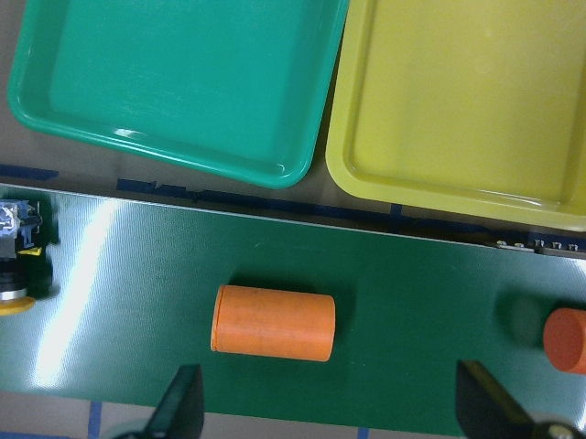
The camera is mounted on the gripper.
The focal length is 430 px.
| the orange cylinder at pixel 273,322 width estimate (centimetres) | 4.5 |
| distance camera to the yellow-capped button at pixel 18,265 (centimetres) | 29.4 |
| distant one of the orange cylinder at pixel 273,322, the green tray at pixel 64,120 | green tray |
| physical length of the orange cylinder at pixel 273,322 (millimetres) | 81 |
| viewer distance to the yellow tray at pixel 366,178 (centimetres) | 36.3 |
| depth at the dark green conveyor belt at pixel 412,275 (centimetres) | 32.0 |
